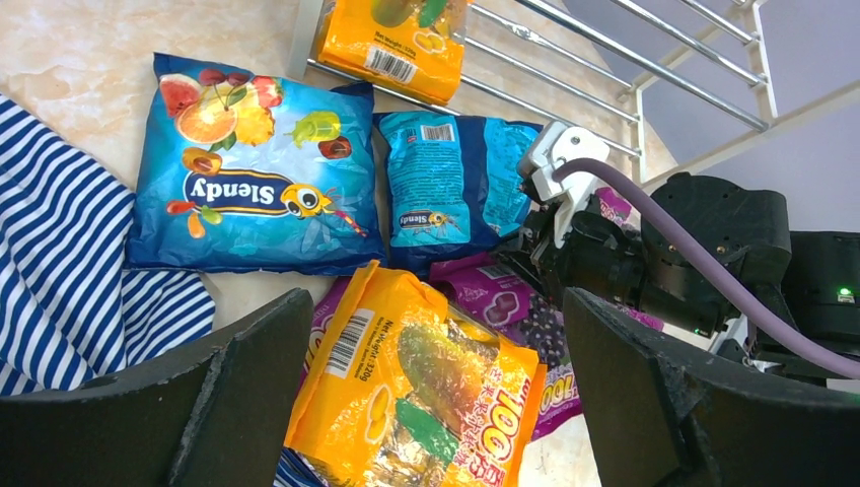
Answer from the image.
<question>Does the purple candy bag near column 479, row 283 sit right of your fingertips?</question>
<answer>Yes.</answer>
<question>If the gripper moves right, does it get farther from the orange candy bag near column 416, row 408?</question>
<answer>Yes.</answer>
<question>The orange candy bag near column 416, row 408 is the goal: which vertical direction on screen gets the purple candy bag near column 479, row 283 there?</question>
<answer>Down.</answer>
